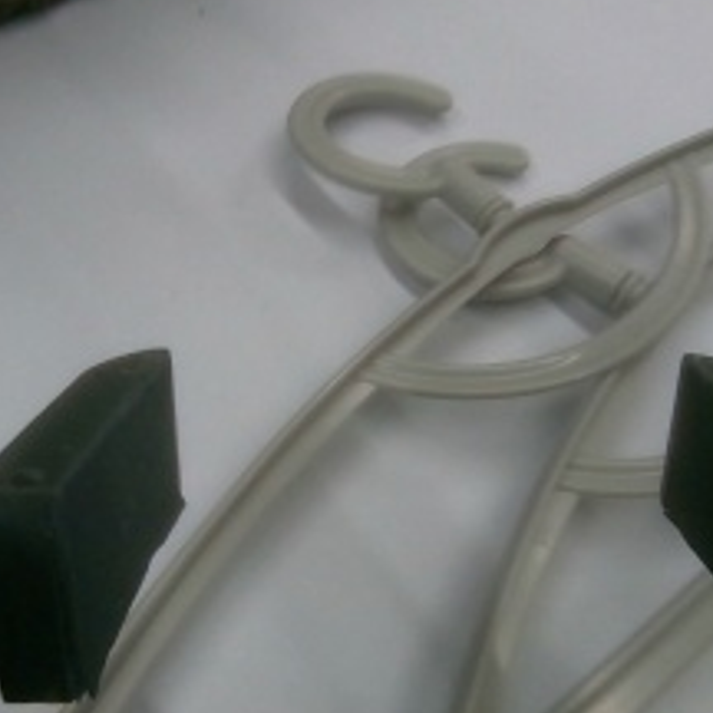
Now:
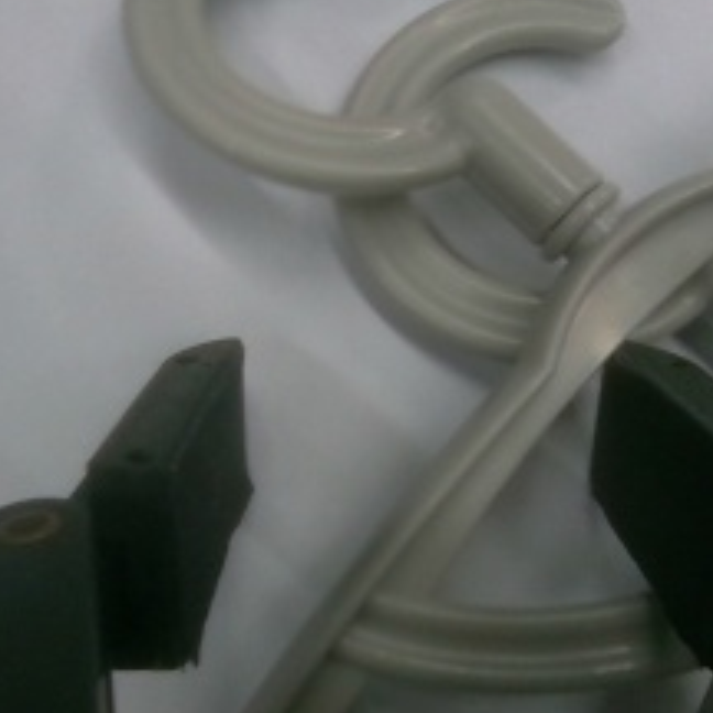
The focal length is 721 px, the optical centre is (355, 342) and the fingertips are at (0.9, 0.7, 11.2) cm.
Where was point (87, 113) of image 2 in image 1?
[257, 171]
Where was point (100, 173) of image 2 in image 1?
[260, 196]
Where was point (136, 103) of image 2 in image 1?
[283, 168]
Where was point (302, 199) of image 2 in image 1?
[362, 217]
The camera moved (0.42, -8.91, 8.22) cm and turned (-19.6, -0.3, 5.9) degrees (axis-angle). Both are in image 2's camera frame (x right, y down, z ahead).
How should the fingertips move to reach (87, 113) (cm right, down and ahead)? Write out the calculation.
Match in image 1: (257, 171)
Lens distortion: small
With the camera's turn undone = (257, 171) rotated by (19.6, 0.3, -5.9) degrees = (212, -111)
Disparity in y = -111 - 113 = -224 px
Pixels from centre = -111 - 342 = -453 px
Depth = (focal length * move down - pixels from centre * move ahead) / disparity = (721 * (-8.91) - (-453) * 8.22) / (-224) = (-6424.11 - (-3723.66)) / (-224) = -2700.45 / (-224) = 12.1 cm
Right of the camera = (x - centre x) * depth / focal length = (87 - 355) * 12.1 / 721 = -4.5 cm
Down from the camera = (y - centre y) * depth / focal length = (113 - 342) * 12.1 / 721 = -3.8 cm
Offset = (right, down, depth) - fingertips = (-4.5, -3.8, 12.1) - (0.9, 0.7, 11.2) = (-5.4, -4.5, 0.9) cm
Is that point where the fingertips would close? no
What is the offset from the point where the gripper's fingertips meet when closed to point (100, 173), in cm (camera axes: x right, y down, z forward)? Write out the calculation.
Match in image 1: (260, 196)
Lens distortion: small
With the camera's turn undone = (260, 196) rotated by (19.6, 0.3, -5.9) degrees = (220, -79)
Disparity in y = -79 - 173 = -252 px
Pixels from centre = -79 - 342 = -421 px
Depth = (focal length * move down - pixels from centre * move ahead) / disparity = (721 * (-8.91) - (-421) * 8.22) / (-252) = (-6424.11 - (-3460.62)) / (-252) = -2963.49 / (-252) = 11.8 cm
Right of the camera = (x - centre x) * depth / focal length = (100 - 355) * 11.8 / 721 = -4.2 cm
Down from the camera = (y - centre y) * depth / focal length = (173 - 342) * 11.8 / 721 = -2.8 cm
Offset = (right, down, depth) - fingertips = (-4.2, -2.8, 11.8) - (0.9, 0.7, 11.2) = (-5.1, -3.5, 0.6) cm
Is that point where the fingertips would close? no
